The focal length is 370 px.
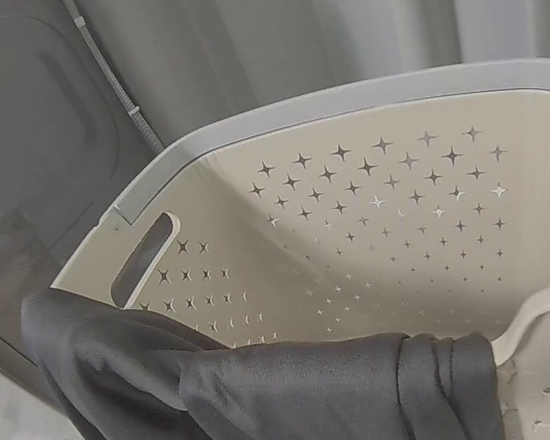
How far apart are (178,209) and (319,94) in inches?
6.77

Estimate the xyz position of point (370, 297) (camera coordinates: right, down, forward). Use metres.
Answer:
(0.123, 0.098, 0.462)

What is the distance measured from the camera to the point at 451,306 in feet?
1.370

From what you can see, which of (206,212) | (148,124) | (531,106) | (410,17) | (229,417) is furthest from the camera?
(148,124)

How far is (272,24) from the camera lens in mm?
588

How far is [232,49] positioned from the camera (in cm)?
60.9

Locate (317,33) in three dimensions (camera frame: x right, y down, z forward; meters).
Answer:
(0.059, -0.311, 0.611)

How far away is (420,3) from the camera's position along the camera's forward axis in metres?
0.495

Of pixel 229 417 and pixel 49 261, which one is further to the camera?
pixel 49 261

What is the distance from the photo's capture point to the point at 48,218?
42.7 cm

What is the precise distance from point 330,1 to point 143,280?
0.513 m

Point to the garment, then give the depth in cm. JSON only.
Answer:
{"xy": [339, 431], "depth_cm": 14.1}

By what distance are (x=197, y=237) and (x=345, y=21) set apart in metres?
0.429

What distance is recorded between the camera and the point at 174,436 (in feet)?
0.630

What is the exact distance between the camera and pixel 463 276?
386mm

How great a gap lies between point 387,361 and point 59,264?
0.424 metres

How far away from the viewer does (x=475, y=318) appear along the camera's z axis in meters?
0.410

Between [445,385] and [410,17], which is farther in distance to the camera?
[410,17]
